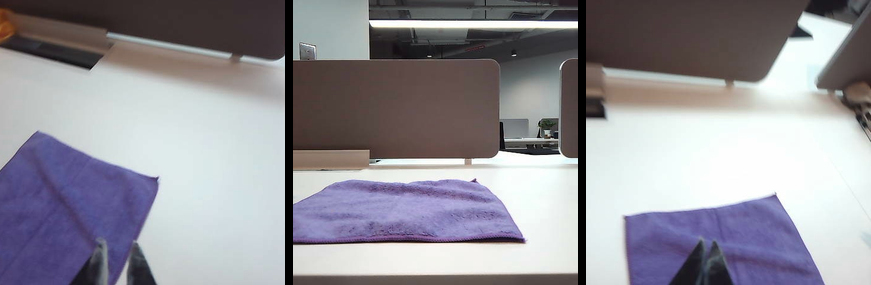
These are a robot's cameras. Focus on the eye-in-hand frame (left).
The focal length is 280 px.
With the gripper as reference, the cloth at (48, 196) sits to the left.
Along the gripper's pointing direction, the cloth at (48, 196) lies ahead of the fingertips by 11.6 in.
